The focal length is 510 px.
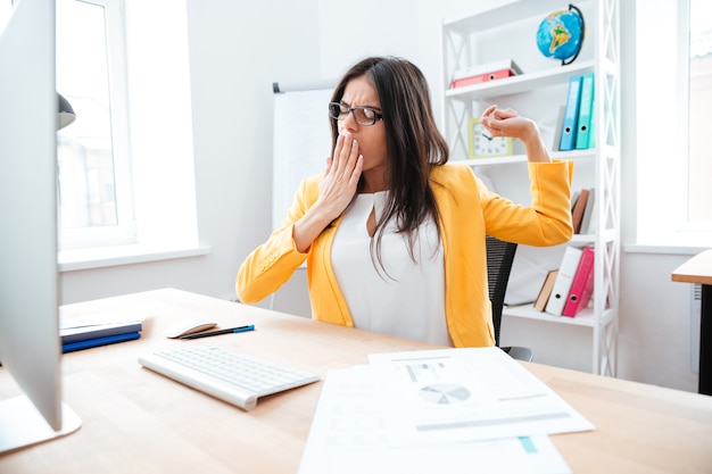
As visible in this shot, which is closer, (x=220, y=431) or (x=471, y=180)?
(x=220, y=431)

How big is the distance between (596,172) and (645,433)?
154 cm

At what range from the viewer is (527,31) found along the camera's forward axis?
7.54 ft

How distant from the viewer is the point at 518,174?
240cm

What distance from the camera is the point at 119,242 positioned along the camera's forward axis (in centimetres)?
258

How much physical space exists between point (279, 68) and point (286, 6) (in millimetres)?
362

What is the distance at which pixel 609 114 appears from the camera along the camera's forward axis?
2.00m

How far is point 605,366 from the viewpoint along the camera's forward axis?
6.89 feet

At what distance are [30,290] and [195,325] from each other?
0.65m

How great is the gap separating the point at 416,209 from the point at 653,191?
59.8 inches

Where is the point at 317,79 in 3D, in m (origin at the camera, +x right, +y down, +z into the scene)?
(-0.22, -0.90, 2.89)

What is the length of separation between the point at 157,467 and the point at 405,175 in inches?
36.4

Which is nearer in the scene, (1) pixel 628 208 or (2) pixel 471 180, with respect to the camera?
(2) pixel 471 180

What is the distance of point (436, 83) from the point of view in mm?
2611

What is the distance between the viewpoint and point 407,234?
1222 mm

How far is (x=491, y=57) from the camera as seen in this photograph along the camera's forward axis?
242cm

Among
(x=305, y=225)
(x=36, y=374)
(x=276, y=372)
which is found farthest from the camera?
(x=305, y=225)

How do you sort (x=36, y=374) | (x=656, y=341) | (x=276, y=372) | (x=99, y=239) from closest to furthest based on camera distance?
(x=36, y=374) → (x=276, y=372) → (x=656, y=341) → (x=99, y=239)

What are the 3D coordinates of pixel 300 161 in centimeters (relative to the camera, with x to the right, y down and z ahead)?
(-29, -39, 263)

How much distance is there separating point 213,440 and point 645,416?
50cm

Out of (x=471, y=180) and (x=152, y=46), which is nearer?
(x=471, y=180)

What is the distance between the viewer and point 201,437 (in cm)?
60

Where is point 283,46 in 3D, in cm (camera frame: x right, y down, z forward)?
(-40, -107, 285)
